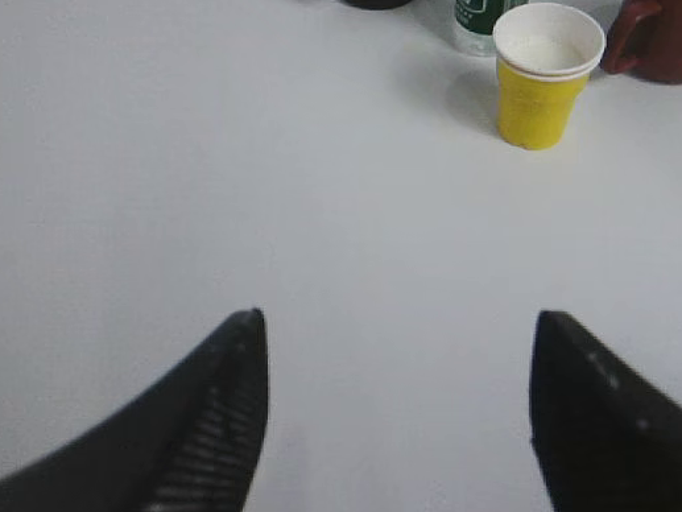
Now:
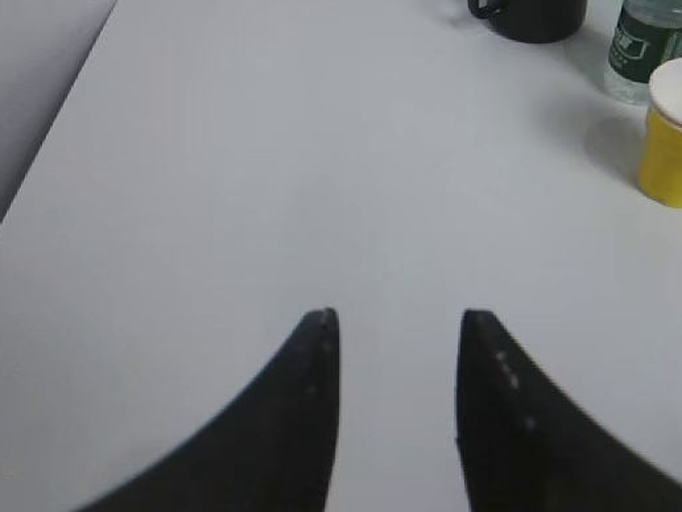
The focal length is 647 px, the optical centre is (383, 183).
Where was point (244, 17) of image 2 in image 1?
[71, 22]
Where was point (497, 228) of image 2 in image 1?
[375, 202]
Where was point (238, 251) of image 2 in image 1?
[105, 278]
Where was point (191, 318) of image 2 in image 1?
[65, 361]
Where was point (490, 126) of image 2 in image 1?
[352, 99]
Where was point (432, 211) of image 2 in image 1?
[307, 197]
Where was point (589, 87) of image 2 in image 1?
[441, 46]
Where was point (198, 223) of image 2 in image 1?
[55, 256]
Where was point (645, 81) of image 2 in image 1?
[490, 33]
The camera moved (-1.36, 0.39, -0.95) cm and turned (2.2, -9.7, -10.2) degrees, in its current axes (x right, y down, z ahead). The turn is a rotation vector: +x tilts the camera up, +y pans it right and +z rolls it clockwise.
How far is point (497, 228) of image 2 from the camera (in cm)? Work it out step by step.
In image 1: (375, 202)
Lens distortion: small
Corrected for the turn = (375, 202) rotated by (-2.2, 9.7, 10.2) degrees = (479, 235)
Disparity in x = 479 − 497 = -18 px
Pixels from centre = 479 − 383 = 96 px
Depth = (focal length × move right − pixels from centre × move ahead) / disparity = (647 × (-1.36) − 96 × (-0.95)) / (-18) = (-879.92 − (-91.2)) / (-18) = -788.72 / (-18) = 43.8 cm
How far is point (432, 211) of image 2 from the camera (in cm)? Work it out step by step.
In image 1: (307, 197)
Lens distortion: small
Corrected for the turn = (307, 197) rotated by (-2.2, 9.7, 10.2) degrees = (413, 218)
Disparity in x = 413 − 432 = -19 px
Pixels from centre = 413 − 383 = 30 px
Depth = (focal length × move right − pixels from centre × move ahead) / disparity = (647 × (-1.36) − 30 × (-0.95)) / (-19) = (-879.92 − (-28.5)) / (-19) = -851.42 / (-19) = 44.8 cm
